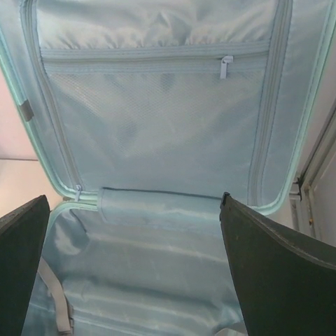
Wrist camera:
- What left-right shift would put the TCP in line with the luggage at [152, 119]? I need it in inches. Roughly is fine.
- 1 inch to the right
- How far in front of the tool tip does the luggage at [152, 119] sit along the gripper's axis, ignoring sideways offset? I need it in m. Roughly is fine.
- about 0.26 metres
